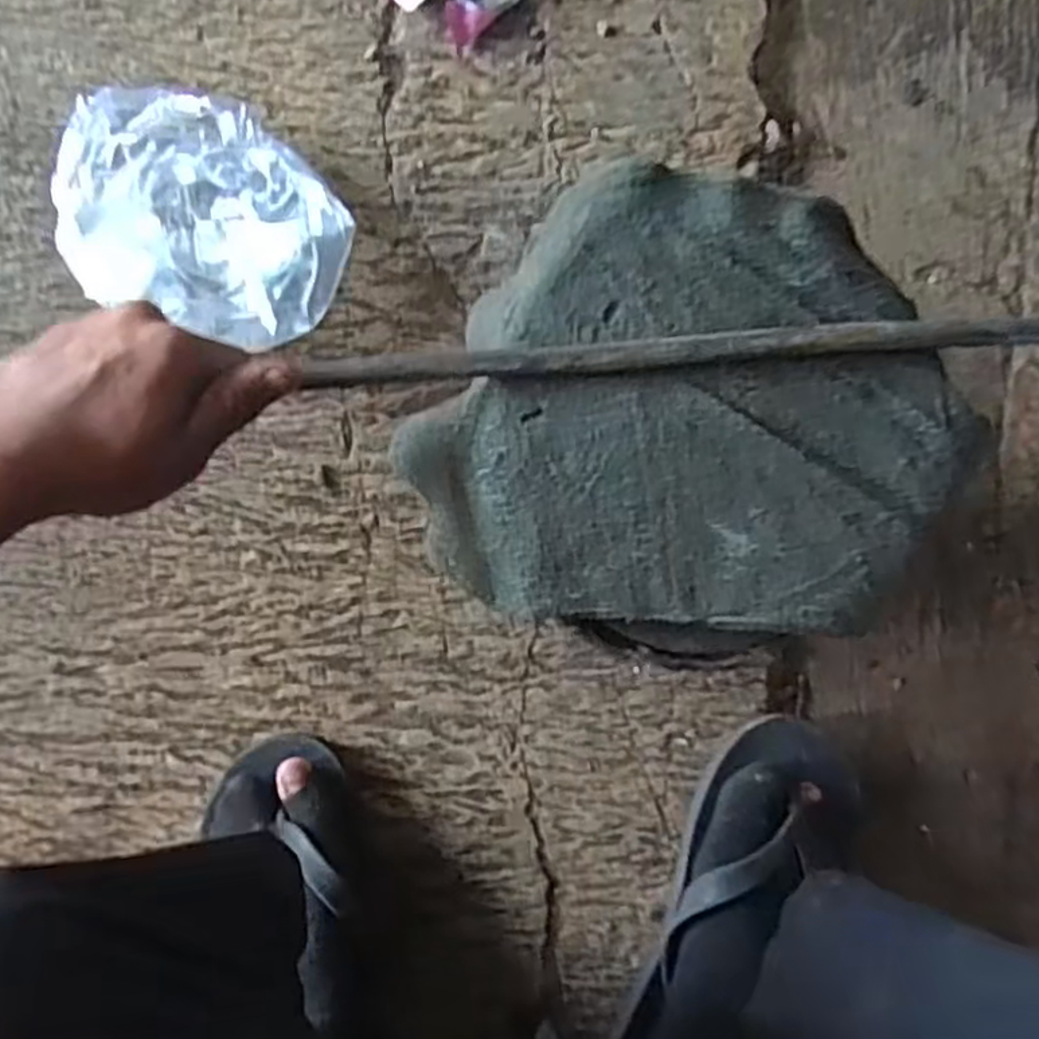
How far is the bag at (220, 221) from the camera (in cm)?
56.8
